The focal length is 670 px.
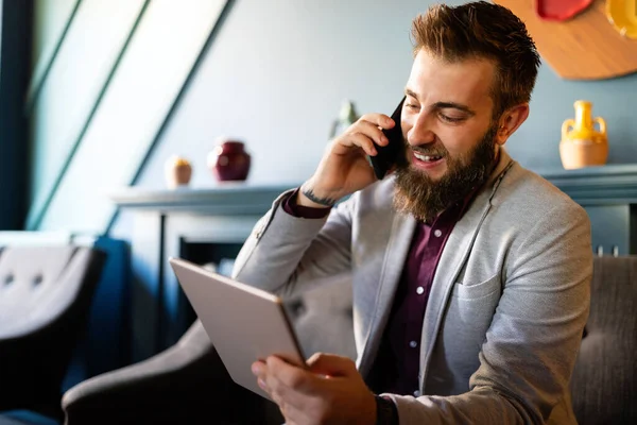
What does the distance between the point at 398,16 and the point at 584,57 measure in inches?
27.5

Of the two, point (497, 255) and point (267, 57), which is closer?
point (497, 255)

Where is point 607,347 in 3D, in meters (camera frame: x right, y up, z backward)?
(0.67, -0.31, -1.55)

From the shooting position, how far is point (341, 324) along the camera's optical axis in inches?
79.0

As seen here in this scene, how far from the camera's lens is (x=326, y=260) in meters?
1.64

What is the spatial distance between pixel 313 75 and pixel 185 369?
48.8 inches

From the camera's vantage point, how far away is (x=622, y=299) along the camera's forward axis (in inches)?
61.4

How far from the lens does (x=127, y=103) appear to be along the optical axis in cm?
332

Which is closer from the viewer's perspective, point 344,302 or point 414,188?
point 414,188

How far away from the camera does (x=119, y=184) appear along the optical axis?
3.31 meters

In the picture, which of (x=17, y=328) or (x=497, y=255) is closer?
(x=497, y=255)

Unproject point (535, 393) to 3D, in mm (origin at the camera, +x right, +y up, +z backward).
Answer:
(378, -315, -1171)

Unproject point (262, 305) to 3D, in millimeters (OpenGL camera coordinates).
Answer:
(-72, -120, -870)

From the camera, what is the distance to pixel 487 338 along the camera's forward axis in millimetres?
1230

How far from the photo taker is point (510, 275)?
1.27m

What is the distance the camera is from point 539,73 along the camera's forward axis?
2.06 m

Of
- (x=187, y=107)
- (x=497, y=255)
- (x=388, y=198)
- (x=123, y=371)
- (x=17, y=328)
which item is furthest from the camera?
(x=187, y=107)

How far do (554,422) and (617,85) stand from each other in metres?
1.08

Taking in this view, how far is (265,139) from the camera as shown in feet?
9.04

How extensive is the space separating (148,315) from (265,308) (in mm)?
2189

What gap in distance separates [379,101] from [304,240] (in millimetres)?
1039

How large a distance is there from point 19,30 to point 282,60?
1.90 m

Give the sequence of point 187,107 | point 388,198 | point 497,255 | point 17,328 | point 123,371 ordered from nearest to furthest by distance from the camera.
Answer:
1. point 497,255
2. point 388,198
3. point 123,371
4. point 17,328
5. point 187,107
